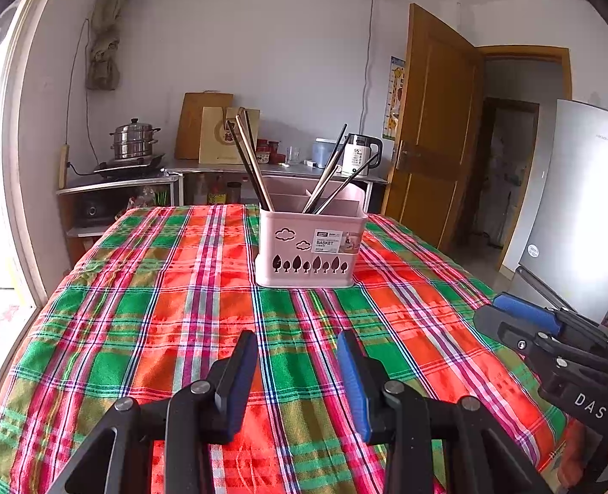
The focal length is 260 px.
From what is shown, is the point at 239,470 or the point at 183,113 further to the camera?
the point at 183,113

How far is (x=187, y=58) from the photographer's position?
4.019ft

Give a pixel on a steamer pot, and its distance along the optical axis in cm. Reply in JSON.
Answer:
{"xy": [134, 139], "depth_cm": 109.4}

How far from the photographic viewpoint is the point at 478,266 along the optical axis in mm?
2419

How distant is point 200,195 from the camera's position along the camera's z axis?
1.488 m

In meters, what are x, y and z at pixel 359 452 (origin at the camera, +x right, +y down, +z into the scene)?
(0.046, 0.163, 0.159)

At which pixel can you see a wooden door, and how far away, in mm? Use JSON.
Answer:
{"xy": [431, 133], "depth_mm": 1402}

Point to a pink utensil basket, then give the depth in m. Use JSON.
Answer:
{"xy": [310, 248], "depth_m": 0.356}

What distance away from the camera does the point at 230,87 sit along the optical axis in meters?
1.397

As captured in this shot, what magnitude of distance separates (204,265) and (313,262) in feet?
0.557

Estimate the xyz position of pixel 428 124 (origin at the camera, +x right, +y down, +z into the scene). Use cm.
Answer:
(76.2, -77.2, 136.5)

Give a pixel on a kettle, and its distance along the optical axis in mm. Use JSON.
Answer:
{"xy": [360, 154], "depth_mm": 1325}

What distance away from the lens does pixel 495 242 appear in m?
3.226

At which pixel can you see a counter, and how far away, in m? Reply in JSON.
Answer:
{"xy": [277, 169], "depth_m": 1.347}

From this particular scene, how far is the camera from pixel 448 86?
4.259ft

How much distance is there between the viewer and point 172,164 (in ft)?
4.110

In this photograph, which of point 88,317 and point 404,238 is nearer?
point 88,317

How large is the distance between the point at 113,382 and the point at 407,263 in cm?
50.9

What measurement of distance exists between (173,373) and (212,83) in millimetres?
1693

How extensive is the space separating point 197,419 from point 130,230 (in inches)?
21.41

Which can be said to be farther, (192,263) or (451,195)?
(451,195)

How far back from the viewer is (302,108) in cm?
156.9

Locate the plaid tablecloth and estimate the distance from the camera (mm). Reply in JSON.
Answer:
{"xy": [174, 321], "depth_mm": 268}
